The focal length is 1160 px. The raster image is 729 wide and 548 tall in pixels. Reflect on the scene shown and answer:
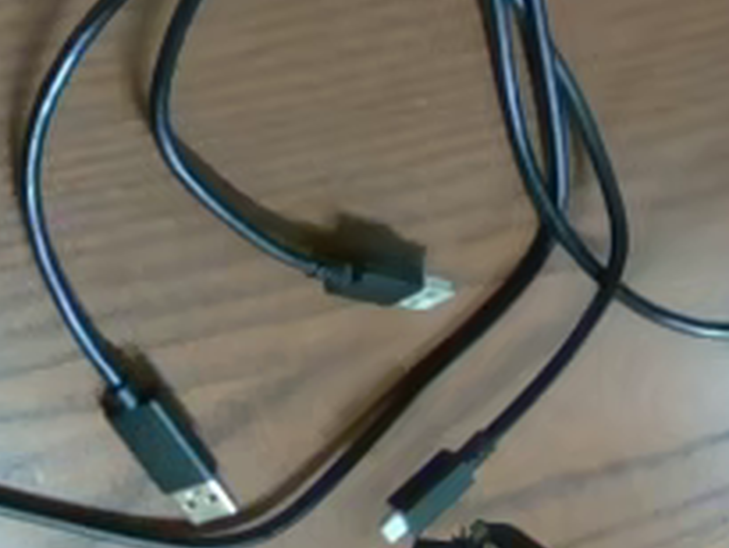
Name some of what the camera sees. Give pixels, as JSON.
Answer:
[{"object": "black cables", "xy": [368, 268]}]

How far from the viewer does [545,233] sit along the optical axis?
0.34 m

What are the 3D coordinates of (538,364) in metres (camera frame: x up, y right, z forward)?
(-0.025, 0.046, 0.346)

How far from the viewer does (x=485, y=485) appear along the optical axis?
0.34m

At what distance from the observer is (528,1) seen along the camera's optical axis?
0.32 metres

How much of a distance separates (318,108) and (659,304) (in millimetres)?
135

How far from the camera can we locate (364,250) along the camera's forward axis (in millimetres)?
304

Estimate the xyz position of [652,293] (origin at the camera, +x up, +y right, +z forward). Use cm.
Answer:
(-0.5, 8.1, 36.6)

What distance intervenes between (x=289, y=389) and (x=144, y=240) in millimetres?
58

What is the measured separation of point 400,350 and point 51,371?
0.10 meters

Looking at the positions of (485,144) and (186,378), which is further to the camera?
(485,144)

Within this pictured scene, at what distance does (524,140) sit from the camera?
322mm

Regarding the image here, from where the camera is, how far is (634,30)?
1.123 ft

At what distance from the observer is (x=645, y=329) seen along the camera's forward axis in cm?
36.7

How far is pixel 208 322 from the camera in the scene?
28.2cm

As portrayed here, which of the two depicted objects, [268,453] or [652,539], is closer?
[268,453]

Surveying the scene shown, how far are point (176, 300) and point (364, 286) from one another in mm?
50

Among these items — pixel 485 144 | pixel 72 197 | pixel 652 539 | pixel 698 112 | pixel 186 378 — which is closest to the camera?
pixel 72 197
